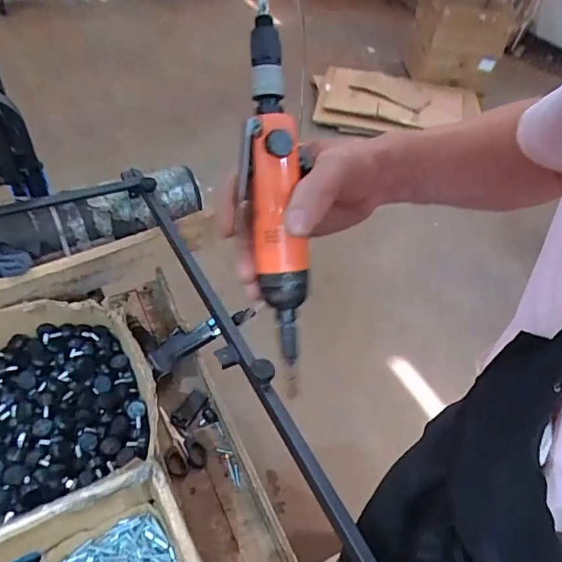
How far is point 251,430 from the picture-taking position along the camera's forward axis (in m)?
1.355

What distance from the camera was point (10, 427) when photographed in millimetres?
694

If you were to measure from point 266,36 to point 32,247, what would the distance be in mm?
676

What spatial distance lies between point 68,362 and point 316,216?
59.4cm

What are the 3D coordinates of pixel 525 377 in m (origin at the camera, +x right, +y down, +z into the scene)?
(0.165, 0.065, 0.320)

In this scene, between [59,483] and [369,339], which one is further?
[369,339]

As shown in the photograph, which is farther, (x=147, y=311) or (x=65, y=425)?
(x=147, y=311)

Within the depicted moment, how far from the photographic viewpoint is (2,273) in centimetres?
74.8

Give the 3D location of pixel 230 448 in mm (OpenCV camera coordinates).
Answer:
(-84, 281, 800)

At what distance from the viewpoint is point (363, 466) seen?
1.788 metres

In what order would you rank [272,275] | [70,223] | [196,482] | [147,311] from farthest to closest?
[147,311]
[70,223]
[196,482]
[272,275]

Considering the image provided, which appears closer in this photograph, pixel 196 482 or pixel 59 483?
pixel 59 483

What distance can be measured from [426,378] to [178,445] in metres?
1.231

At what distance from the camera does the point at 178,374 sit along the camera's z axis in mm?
910

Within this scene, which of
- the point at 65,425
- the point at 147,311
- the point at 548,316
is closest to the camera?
the point at 548,316

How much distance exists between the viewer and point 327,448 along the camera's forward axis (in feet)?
5.795

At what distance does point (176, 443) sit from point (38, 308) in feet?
1.037

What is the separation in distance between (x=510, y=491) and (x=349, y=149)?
0.891 feet

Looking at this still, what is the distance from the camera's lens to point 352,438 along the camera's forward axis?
1.781 meters

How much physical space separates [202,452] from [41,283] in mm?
388

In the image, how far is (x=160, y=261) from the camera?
40.26 inches

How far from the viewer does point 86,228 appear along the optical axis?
859 mm

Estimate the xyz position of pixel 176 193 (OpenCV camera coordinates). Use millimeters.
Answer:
(-213, -178, 973)
